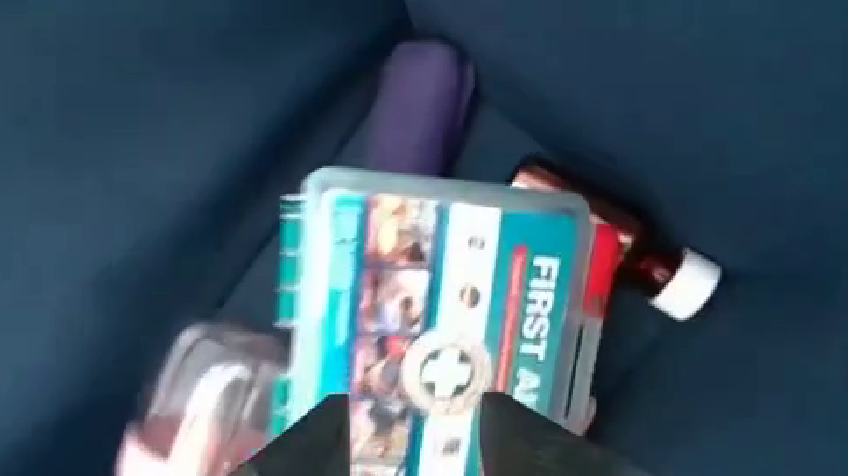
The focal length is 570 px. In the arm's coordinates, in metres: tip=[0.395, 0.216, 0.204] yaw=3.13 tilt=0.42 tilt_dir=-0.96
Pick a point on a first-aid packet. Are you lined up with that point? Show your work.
First-aid packet: at (444, 342)
Spot straight below the gripper: (470, 367)
Gap right in the picture ≈ -0.009 m
Gap up in the picture ≈ 0.010 m
Picture right, in the arm's axes = (cos(yaw), sin(yaw)) = (cos(3.13), sin(3.13)) = (-1.000, 0.012)
Picture up, in the arm's axes = (-sin(yaw), cos(yaw)) = (-0.012, -1.000)
Move = gap right × picture right + gap up × picture up = -0.009 × (-1.000, 0.012) + 0.010 × (-0.012, -1.000) = (0.009, -0.010) m
New position = tip + move = (0.395, 0.216) + (0.009, -0.010) = (0.404, 0.206) m
Distance to move = √(0.009² + (-0.010)²) = 0.013 m
Lined up (within 0.02 m)? 0.013 < 0.02, so yes
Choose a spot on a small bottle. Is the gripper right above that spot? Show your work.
Small bottle: at (645, 263)
Spot straight below the gripper: (470, 367)
Gap right in the picture ≈ 0.075 m
Gap up in the picture ≈ 0.043 m
Picture right, in the arm's axes = (cos(yaw), sin(yaw)) = (cos(3.13), sin(3.13)) = (-1.000, 0.012)
Picture up, in the arm's axes = (-sin(yaw), cos(yaw)) = (-0.012, -1.000)
Move = gap right × picture right + gap up × picture up = 0.075 × (-1.000, 0.012) + 0.043 × (-0.012, -1.000) = (-0.076, -0.042) m
New position = tip + move = (0.395, 0.216) + (-0.076, -0.042) = (0.319, 0.174) m
Distance to move = √((-0.076)² + (-0.042)²) = 0.087 m
Lined up (within 0.02 m)? 0.087 ≥ 0.02, so no
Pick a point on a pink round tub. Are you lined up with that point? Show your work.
Pink round tub: at (204, 412)
Spot straight below the gripper: (470, 367)
Gap right in the picture ≈ -0.128 m
Gap up in the picture ≈ -0.025 m
Picture right, in the arm's axes = (cos(yaw), sin(yaw)) = (cos(3.13), sin(3.13)) = (-1.000, 0.012)
Picture up, in the arm's axes = (-sin(yaw), cos(yaw)) = (-0.012, -1.000)
Move = gap right × picture right + gap up × picture up = -0.128 × (-1.000, 0.012) + (-0.025) × (-0.012, -1.000) = (0.128, 0.023) m
New position = tip + move = (0.395, 0.216) + (0.128, 0.023) = (0.523, 0.239) m
Distance to move = √(0.128² + 0.023²) = 0.130 m
Lined up (within 0.02 m)? 0.130 ≥ 0.02, so no
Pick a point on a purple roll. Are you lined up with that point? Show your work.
Purple roll: at (421, 95)
Spot straight below the gripper: (470, 367)
Gap right in the picture ≈ -0.024 m
Gap up in the picture ≈ 0.122 m
Picture right, in the arm's axes = (cos(yaw), sin(yaw)) = (cos(3.13), sin(3.13)) = (-1.000, 0.012)
Picture up, in the arm's axes = (-sin(yaw), cos(yaw)) = (-0.012, -1.000)
Move = gap right × picture right + gap up × picture up = -0.024 × (-1.000, 0.012) + 0.122 × (-0.012, -1.000) = (0.023, -0.122) m
New position = tip + move = (0.395, 0.216) + (0.023, -0.122) = (0.418, 0.094) m
Distance to move = √(0.023² + (-0.122)²) = 0.124 m
Lined up (within 0.02 m)? 0.124 ≥ 0.02, so no
